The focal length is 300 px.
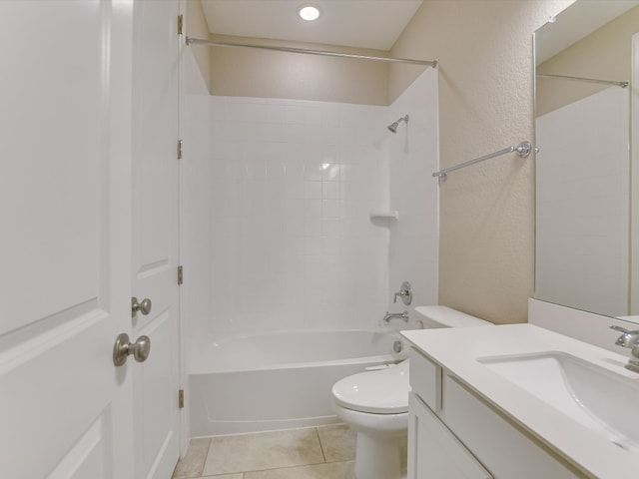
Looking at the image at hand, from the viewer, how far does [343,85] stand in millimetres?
2500

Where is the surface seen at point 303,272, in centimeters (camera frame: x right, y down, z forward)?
(-13, 27, 247)

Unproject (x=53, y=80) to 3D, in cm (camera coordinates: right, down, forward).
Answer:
(-41, -24, 46)

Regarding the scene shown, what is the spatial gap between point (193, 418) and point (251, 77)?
93.0 inches

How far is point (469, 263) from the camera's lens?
1.52 m

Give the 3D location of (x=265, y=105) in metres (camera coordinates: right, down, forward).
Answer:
(-0.43, -1.05, 2.38)

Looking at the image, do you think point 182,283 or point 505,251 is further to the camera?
point 182,283

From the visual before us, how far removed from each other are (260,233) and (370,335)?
1208mm

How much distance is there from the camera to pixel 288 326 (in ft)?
7.98

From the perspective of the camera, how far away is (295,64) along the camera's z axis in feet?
7.88

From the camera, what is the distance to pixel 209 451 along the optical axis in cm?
161

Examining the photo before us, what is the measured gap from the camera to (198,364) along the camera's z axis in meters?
1.78

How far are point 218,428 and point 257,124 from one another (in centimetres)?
208

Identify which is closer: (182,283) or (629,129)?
(629,129)

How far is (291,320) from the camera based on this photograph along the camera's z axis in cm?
244

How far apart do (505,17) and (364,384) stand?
174cm

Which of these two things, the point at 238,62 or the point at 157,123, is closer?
the point at 157,123

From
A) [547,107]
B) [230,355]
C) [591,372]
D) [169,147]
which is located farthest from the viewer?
[230,355]

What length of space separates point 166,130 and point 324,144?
142 centimetres

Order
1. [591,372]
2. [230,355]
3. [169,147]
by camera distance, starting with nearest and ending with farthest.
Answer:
1. [591,372]
2. [169,147]
3. [230,355]

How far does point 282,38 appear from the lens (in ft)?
7.67

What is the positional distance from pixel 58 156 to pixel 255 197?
1.92m

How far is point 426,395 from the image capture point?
0.86m
